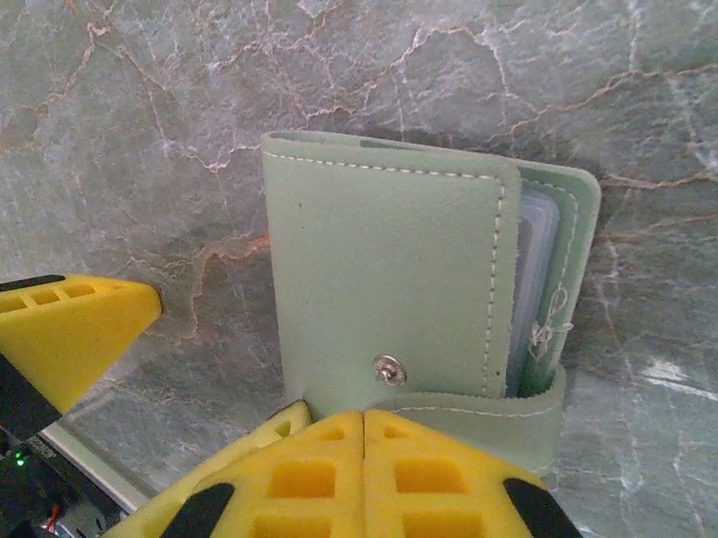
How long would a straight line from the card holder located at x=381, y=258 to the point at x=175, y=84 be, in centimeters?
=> 10.3
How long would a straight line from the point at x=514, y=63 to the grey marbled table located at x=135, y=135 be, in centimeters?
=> 14.2
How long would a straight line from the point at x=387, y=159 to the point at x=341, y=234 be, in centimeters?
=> 2.2
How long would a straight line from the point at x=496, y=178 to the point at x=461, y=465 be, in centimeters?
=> 4.9
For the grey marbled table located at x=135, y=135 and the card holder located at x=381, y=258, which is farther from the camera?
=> grey marbled table
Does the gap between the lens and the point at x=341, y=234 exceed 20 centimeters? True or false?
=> False
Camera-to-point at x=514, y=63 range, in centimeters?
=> 9.1
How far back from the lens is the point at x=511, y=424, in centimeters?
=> 8.9
